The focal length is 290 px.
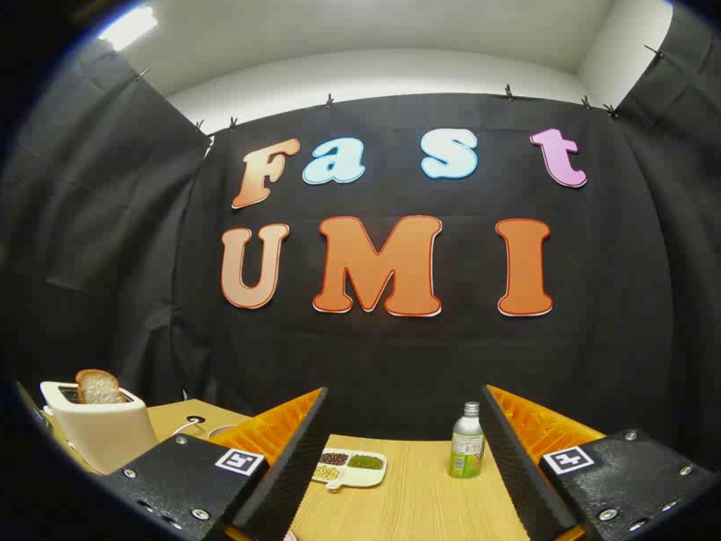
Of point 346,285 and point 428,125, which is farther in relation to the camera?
point 428,125

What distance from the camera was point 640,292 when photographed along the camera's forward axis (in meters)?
0.603

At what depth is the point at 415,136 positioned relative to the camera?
100.5 centimetres

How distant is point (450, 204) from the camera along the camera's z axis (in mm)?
865

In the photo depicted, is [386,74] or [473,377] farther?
[386,74]

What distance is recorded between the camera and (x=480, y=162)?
888mm

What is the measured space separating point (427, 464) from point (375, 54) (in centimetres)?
243.5

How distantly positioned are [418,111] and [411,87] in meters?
0.489

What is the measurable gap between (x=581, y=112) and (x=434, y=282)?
1201 mm

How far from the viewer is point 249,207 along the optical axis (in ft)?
3.674

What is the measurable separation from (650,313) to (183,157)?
2166 millimetres

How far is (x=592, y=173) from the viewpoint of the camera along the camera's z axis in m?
0.775

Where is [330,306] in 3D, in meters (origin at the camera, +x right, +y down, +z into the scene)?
(-0.092, 0.125, 0.871)

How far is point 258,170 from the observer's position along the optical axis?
3.850 feet

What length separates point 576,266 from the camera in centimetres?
70.1

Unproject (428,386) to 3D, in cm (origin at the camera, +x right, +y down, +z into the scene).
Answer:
(17.6, 36.8, 72.5)

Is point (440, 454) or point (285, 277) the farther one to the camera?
point (285, 277)
